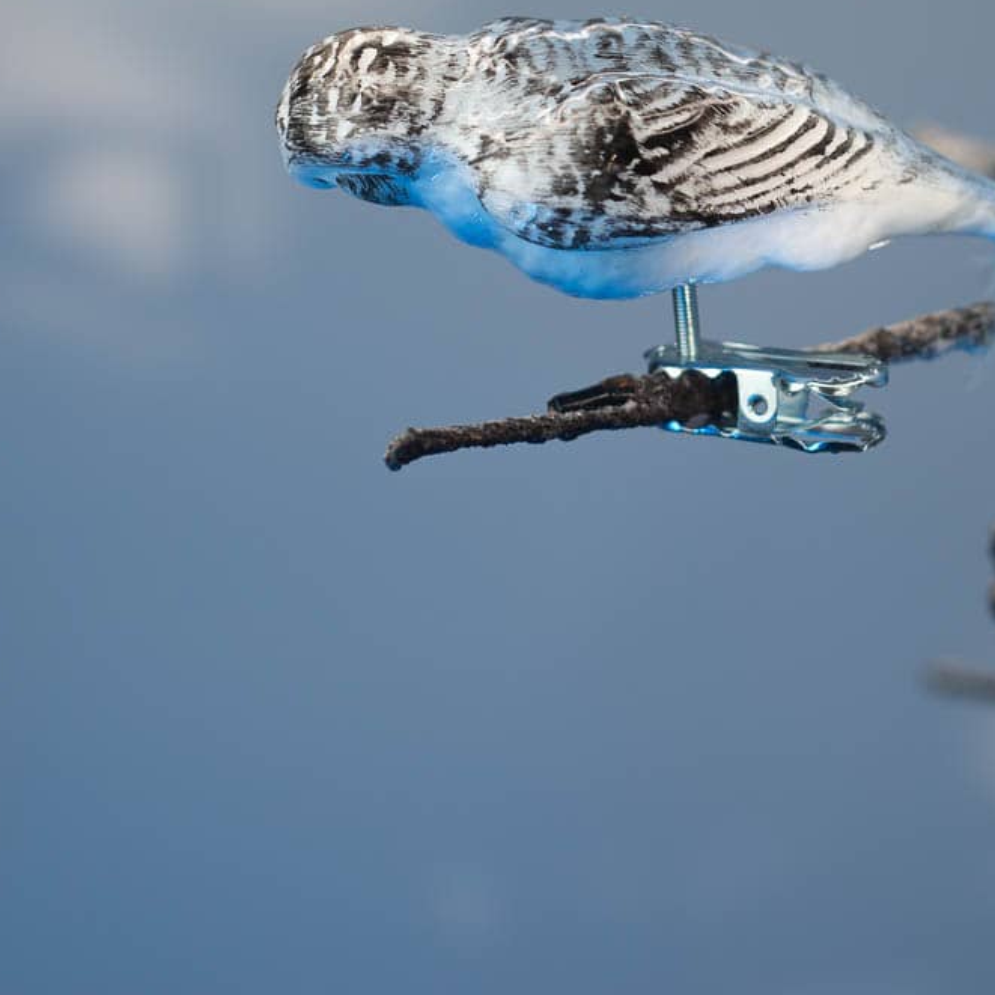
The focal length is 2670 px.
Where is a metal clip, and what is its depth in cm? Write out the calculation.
Position in the image: (777, 389)
Opposite edges: (654, 346), (885, 429)
Size in pixels = sqrt((885 - 654)^2 + (429 - 346)^2) = 245 px
Real size ≈ 3.3 cm
Depth = focal length * real size / size in pixels = 2670 * 3.3 / 245 = 36.0 cm
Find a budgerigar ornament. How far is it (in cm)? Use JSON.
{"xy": [822, 194], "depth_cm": 35.5}
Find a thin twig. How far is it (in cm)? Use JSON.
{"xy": [873, 342], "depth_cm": 38.0}
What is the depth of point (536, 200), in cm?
34.4
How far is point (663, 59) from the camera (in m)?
0.360
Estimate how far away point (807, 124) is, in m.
0.358
